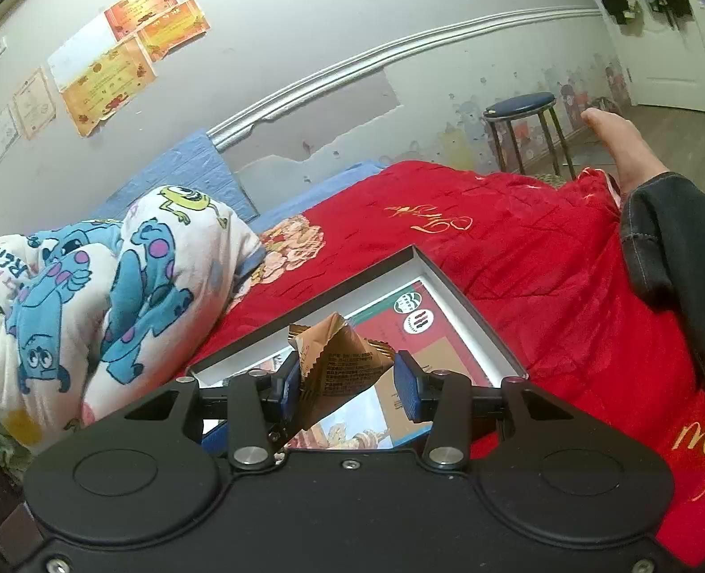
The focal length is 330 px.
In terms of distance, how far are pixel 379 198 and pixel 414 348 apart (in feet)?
1.37

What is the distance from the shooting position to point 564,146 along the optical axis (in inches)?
43.24

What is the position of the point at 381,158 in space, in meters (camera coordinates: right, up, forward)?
(0.117, 0.518, 1.274)

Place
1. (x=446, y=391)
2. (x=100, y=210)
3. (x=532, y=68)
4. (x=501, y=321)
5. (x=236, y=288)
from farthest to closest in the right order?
(x=532, y=68)
(x=100, y=210)
(x=236, y=288)
(x=501, y=321)
(x=446, y=391)

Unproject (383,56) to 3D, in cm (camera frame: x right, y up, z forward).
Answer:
(12.7, 93.7, 111.7)

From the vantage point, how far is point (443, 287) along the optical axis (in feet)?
1.01

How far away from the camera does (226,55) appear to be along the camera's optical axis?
0.95 m

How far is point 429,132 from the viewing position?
129.3 centimetres

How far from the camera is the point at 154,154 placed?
3.314ft

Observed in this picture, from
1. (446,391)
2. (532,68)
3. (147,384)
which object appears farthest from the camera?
(532,68)

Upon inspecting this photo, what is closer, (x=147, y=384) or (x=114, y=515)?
(x=114, y=515)

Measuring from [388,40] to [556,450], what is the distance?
1486 millimetres

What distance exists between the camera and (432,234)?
42.4cm

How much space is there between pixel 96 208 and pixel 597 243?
1.47 m

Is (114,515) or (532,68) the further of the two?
(532,68)

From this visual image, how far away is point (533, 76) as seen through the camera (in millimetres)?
1327

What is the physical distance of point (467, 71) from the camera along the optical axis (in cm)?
123.2

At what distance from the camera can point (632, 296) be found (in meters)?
0.20

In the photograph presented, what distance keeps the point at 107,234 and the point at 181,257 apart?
0.29 m

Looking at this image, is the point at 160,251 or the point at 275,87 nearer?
the point at 160,251

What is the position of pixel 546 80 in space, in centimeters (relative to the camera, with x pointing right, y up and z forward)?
(109.1, 114.5, 135.8)

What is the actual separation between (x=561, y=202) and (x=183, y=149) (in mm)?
1190

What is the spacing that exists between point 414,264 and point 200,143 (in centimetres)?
104.8
